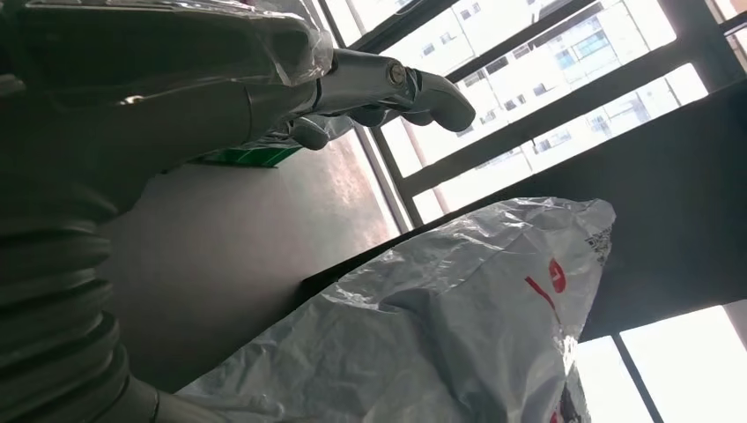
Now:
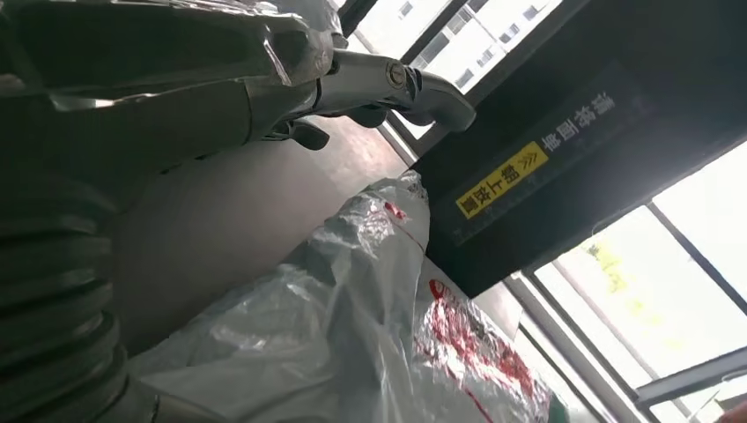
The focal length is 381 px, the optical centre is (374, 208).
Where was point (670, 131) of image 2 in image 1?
[634, 294]
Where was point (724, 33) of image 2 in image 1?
[701, 221]
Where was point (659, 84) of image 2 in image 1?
[634, 247]
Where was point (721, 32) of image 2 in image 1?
[699, 219]
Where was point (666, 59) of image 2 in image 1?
[646, 226]
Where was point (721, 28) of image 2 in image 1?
[698, 216]
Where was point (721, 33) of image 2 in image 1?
[698, 220]
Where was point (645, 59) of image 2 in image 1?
[627, 220]
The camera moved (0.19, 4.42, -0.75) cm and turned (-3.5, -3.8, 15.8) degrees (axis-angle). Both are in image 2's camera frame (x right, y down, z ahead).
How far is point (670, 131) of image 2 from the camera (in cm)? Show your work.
Match in image 1: (634, 294)
Lens distortion: small
Without the rotation = (634, 294) rotated by (3.5, 3.8, -15.8) degrees = (682, 193)
Shift in y = 193 - 131 = 62 px
Pixels from centre = 193 - 208 = -15 px
Depth = (focal length * move down - pixels from centre * move ahead) / shift = (381 * 4.42 - (-15) * (-0.75)) / 62 = (1684.02 - 11.25) / 62 = 1672.77 / 62 = 27.0 cm
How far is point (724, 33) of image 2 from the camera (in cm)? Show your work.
Match in image 1: (701, 221)
Lens distortion: small
Without the rotation = (701, 221) rotated by (3.5, 3.8, -15.8) degrees = (737, 99)
Shift in y = 99 - 33 = 66 px
Pixels from centre = 99 - 208 = -109 px
Depth = (focal length * move down - pixels from centre * move ahead) / shift = (381 * 4.42 - (-109) * (-0.75)) / 66 = (1684.02 - 81.75) / 66 = 1602.27 / 66 = 24.3 cm
